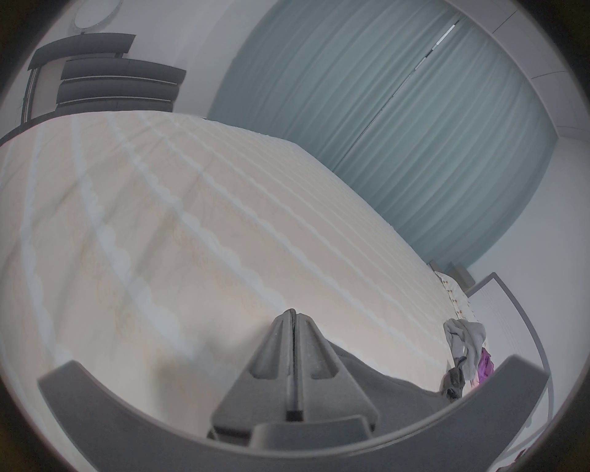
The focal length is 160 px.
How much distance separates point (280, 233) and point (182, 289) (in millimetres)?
138

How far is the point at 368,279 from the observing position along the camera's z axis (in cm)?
26.9

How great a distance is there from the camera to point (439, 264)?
1.24 meters

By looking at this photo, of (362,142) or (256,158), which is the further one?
(362,142)

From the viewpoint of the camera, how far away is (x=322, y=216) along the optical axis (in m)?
0.34

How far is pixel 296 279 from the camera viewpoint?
173 mm

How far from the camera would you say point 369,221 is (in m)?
0.62

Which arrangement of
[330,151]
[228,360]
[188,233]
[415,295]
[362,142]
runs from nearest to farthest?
[228,360] → [188,233] → [415,295] → [362,142] → [330,151]

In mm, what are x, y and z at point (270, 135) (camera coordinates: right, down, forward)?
(-227, -966, 1373)

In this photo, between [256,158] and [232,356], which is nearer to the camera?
[232,356]

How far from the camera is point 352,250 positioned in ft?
1.03

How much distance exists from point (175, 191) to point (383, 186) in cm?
141.9

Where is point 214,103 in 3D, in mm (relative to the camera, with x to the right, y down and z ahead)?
(-944, -1571, 1427)

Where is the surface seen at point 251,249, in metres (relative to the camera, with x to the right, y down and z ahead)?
(-0.046, 0.014, 0.166)

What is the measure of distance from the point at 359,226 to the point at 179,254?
463 mm

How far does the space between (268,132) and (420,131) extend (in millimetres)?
1347

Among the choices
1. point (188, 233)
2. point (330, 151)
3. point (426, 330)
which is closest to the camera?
point (188, 233)

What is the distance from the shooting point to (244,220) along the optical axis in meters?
0.19

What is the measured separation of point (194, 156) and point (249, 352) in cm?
28.4

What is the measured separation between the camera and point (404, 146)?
3.295 feet

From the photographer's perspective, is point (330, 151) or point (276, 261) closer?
point (276, 261)

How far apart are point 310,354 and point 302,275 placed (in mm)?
123

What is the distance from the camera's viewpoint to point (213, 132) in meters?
0.35
